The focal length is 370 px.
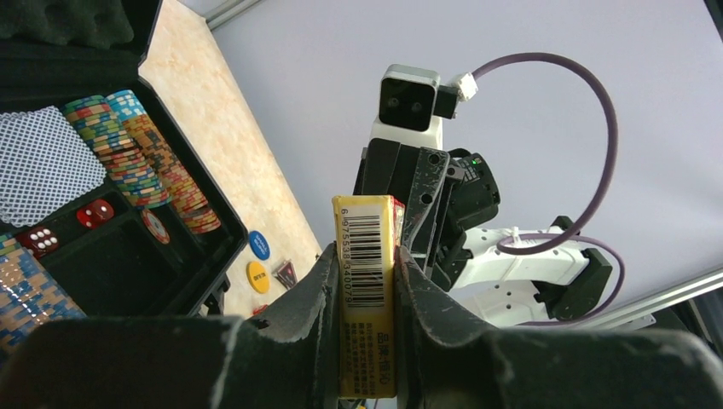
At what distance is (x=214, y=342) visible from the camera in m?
0.035

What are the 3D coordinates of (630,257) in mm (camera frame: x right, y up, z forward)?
(591, -120, 819)

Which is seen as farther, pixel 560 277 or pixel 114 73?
pixel 560 277

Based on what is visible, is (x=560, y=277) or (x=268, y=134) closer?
(x=560, y=277)

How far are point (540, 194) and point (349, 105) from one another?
479 mm

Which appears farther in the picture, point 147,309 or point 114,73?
point 114,73

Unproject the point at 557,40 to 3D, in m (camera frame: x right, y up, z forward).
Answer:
(0.404, 0.349, 0.776)

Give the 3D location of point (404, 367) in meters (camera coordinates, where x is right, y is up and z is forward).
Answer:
(0.011, -0.048, 0.107)

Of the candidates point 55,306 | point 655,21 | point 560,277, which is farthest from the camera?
point 655,21

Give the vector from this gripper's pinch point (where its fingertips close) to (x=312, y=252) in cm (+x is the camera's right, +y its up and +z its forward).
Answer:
(-11.4, -8.0, 61.5)

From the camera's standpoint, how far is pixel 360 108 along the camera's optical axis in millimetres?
847

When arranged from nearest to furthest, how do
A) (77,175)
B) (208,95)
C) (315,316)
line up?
(315,316) → (77,175) → (208,95)

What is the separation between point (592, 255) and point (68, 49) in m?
0.574

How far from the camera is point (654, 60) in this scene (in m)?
0.755

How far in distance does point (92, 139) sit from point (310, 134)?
1.897 feet

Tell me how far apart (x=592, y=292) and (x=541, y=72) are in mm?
514

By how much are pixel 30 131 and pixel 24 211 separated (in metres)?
0.065

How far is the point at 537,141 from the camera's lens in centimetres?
80.7

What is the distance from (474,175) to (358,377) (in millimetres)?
260

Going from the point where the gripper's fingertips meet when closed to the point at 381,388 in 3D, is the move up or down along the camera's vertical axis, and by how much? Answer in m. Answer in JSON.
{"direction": "down", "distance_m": 0.039}

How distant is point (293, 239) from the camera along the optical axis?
27.77 inches

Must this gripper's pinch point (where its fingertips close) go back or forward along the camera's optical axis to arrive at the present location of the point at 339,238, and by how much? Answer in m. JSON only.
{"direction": "back", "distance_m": 0.029}

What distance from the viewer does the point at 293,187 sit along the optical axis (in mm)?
890

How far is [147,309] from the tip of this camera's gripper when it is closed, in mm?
243

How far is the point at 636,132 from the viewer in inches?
30.63

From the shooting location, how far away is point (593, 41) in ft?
2.515

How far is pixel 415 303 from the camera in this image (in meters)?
0.087
